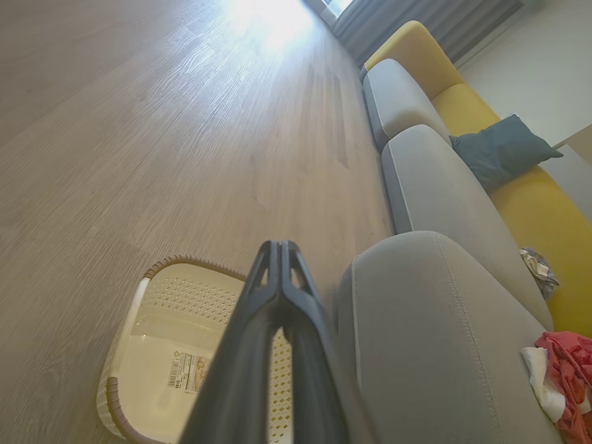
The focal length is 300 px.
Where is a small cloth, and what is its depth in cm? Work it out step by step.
Pixel: (534, 261)
Opposite edges: (528, 247), (552, 292)
Size in the image = sqrt((552 - 528)^2 + (292 - 247)^2) = 51 px
Actual size ≈ 18.8 cm
Distance = focal length * actual size / size in the image = 300 * 18.8 / 51 = 110.6 cm
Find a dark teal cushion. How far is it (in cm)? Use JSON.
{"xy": [499, 152], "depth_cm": 166.2}
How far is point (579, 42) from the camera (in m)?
2.099
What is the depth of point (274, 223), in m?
0.842
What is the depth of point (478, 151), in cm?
174.2
